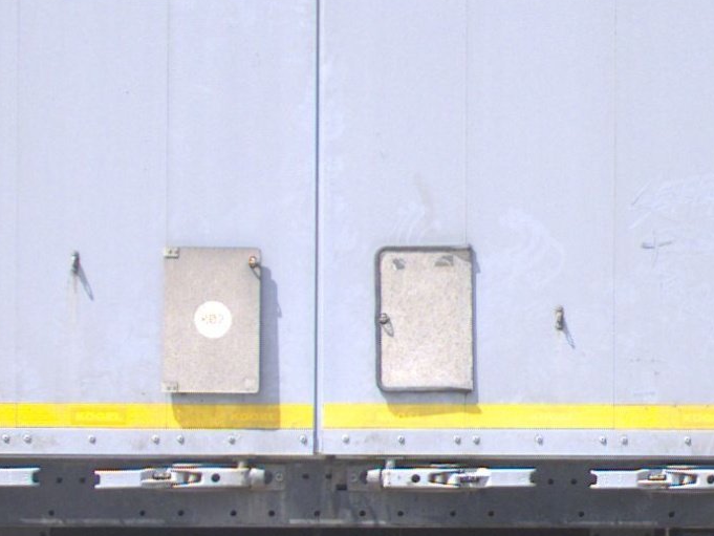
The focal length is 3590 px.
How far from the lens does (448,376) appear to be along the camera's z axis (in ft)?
25.5

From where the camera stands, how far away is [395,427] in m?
7.48

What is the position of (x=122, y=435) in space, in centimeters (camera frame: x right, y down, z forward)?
(-49, 35, 749)

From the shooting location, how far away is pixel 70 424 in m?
7.48

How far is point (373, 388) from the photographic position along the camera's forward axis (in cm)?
778

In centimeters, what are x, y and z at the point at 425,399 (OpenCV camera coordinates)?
(15, 28, 773)

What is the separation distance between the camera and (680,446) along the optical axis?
7.43 metres

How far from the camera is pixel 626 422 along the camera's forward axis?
760 centimetres

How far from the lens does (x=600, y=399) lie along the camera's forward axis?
7.74 metres

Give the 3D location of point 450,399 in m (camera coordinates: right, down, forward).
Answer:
(0.20, 0.28, 7.74)

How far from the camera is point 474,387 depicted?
25.4 feet

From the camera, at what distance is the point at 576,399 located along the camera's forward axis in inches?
305
